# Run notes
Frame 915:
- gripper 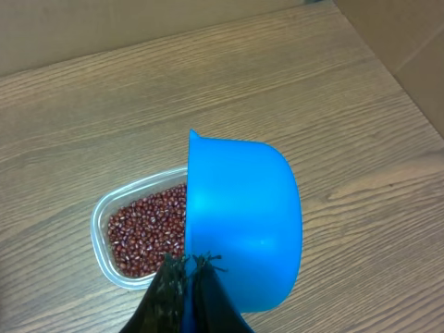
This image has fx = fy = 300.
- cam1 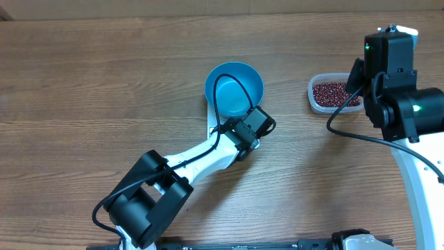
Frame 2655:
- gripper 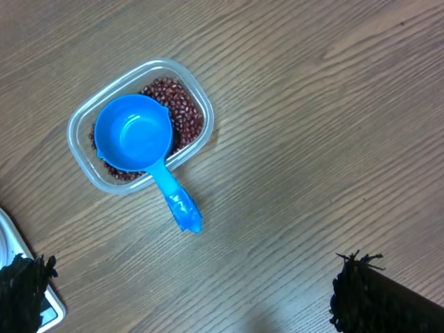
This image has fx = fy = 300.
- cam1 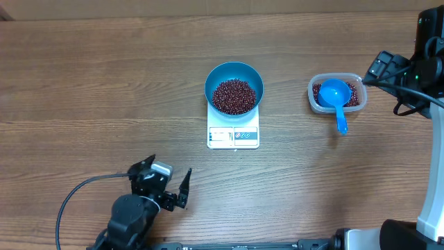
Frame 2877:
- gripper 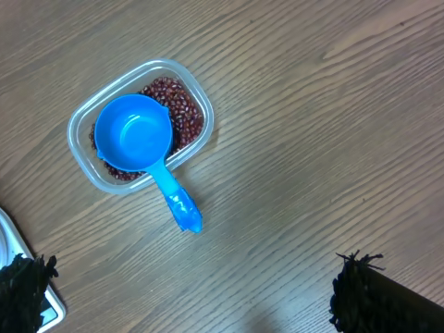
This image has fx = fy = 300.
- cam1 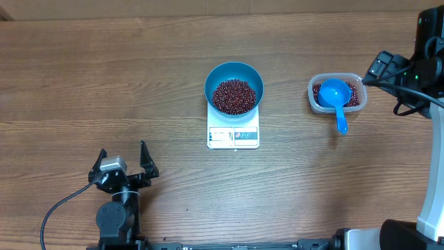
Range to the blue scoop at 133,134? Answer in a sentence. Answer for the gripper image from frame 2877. The depth is 0.364 metres.
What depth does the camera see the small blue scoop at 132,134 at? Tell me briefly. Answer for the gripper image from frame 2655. Approximately 0.366 metres.
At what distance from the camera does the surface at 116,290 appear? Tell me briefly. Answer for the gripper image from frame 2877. 0.400 metres.
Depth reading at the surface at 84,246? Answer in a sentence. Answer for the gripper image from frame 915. That's 0.379 metres.
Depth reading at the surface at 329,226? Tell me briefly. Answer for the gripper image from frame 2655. Somewhere near 0.410 metres.
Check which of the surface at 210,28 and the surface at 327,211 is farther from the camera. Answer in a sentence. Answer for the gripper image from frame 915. It's the surface at 210,28.
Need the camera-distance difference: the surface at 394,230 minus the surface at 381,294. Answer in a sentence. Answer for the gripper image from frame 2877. It's 0.335 metres deeper.
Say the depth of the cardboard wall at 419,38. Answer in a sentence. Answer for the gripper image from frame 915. It's roughly 0.527 metres from the lens.
